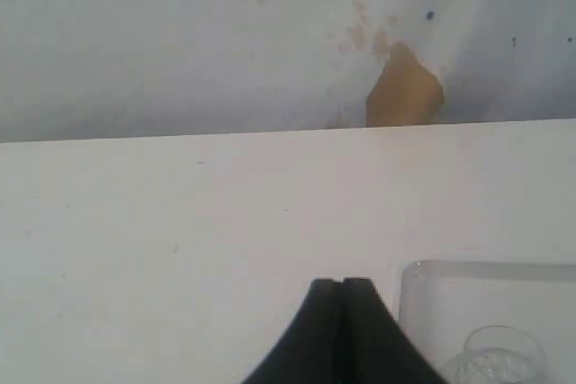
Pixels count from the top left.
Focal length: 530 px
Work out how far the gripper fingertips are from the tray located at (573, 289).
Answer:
337mm
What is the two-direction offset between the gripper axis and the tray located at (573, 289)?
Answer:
right 177mm / down 154mm
